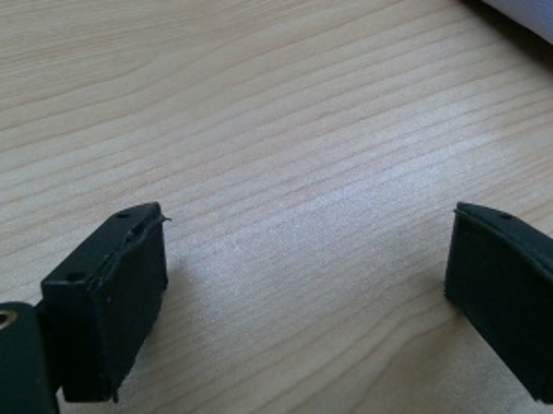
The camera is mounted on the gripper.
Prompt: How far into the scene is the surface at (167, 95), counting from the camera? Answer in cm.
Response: 13.7 cm.

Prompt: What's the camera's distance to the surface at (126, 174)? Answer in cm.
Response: 12.1 cm.

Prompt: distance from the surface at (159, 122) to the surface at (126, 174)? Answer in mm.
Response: 22 mm.

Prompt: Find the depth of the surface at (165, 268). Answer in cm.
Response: 10.6 cm.

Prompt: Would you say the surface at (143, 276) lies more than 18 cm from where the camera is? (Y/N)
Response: N.

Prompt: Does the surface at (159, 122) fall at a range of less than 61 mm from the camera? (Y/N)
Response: N.

